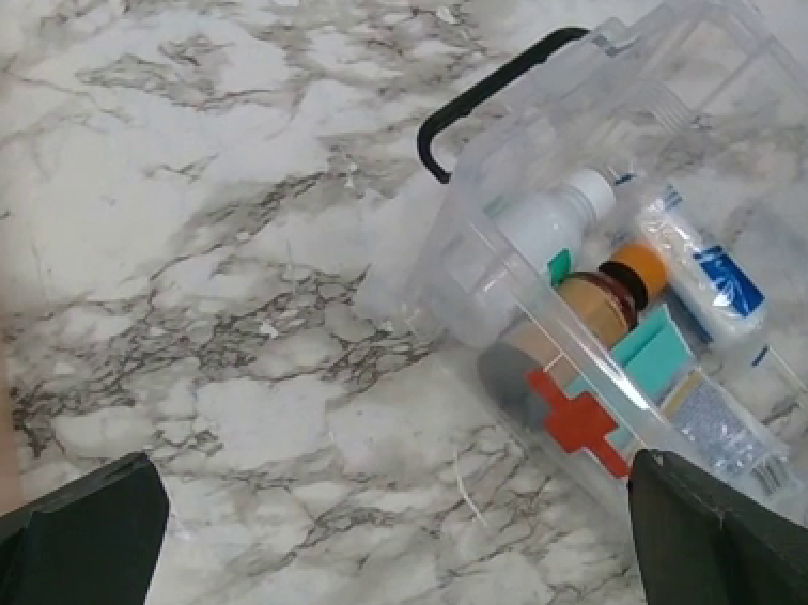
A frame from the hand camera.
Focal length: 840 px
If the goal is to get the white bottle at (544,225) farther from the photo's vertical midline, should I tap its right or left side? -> left
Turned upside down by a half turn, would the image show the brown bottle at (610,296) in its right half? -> no
